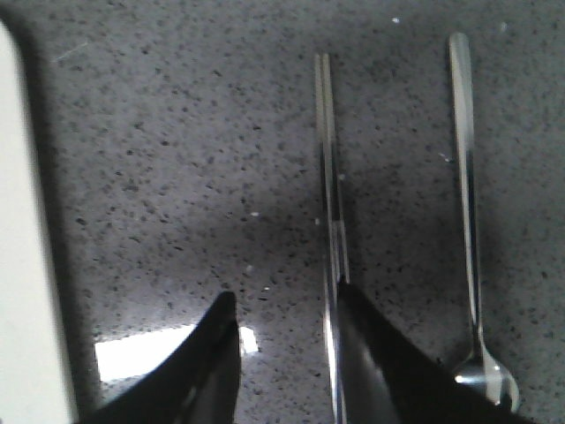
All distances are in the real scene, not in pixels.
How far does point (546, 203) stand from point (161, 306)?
0.175m

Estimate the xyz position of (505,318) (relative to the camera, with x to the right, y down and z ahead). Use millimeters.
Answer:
(99, 51, 192)

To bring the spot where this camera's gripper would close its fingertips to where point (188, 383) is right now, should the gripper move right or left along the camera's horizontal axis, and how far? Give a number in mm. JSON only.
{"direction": "left", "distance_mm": 18}

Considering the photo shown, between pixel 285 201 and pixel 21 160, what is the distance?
0.111 meters

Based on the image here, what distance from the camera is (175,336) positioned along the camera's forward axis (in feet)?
0.622

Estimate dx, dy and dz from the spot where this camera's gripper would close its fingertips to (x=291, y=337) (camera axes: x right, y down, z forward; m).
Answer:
(0.002, 0.027, 0.074)

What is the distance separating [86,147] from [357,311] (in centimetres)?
14.8

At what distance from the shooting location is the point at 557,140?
0.640 ft

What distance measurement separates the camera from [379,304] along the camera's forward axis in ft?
0.628

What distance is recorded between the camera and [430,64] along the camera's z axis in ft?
0.642

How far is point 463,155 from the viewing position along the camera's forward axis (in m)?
0.193

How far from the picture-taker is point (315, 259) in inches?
7.55

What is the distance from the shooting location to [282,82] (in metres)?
0.194

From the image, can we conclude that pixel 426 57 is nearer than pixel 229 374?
No

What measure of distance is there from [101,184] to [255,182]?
0.068 m

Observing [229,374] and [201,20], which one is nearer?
[229,374]

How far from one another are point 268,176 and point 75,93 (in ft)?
0.303

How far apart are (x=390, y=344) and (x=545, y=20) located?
186mm

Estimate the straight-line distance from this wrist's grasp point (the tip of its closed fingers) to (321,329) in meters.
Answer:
0.079

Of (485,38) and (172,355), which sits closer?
(172,355)

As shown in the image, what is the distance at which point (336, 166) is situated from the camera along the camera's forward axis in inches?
7.52

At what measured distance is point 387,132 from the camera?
0.194m

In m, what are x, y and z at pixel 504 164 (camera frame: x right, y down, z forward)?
(0.100, -0.016, 0.194)

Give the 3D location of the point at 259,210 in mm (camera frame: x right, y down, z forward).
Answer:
(-9, 4, 192)

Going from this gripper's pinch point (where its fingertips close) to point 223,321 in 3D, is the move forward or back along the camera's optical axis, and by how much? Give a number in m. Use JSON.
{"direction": "back", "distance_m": 0.020}
